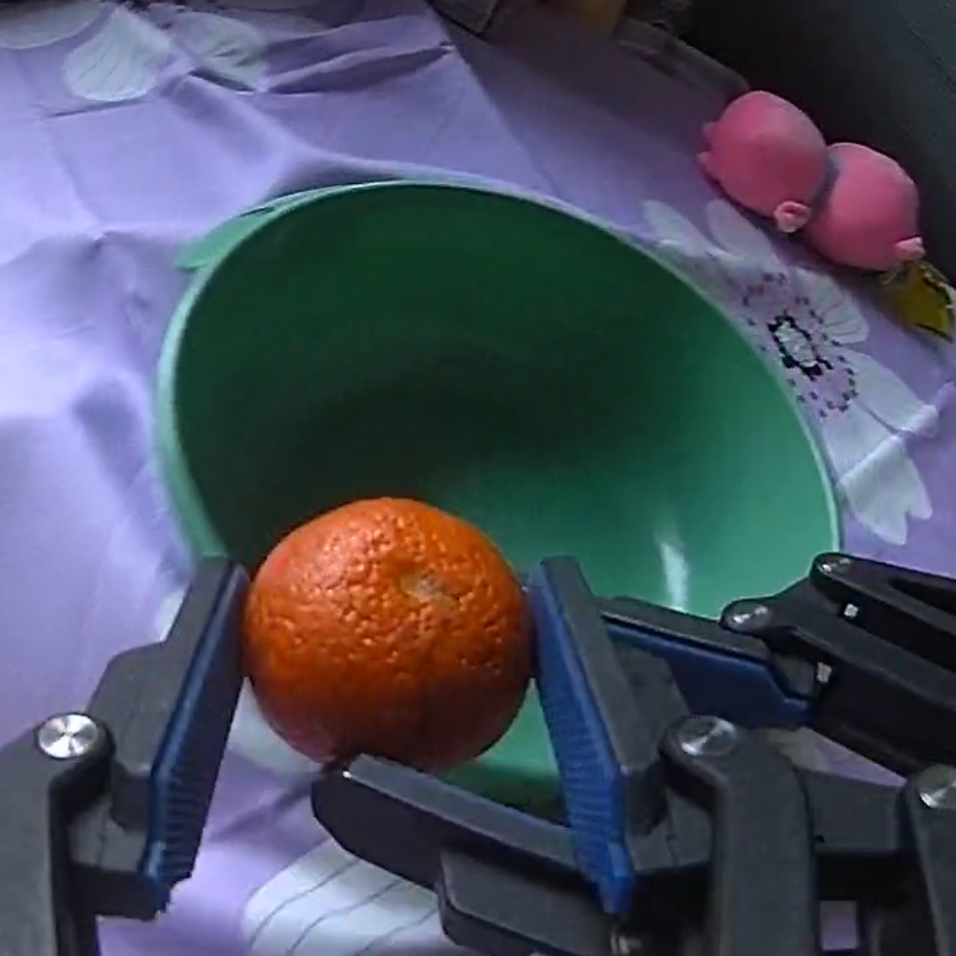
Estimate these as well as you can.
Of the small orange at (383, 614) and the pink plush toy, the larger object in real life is the pink plush toy.
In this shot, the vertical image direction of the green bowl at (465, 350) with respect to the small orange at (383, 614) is up.
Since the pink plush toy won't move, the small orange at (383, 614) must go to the right in the image to meet it.
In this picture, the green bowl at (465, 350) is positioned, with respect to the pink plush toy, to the left.
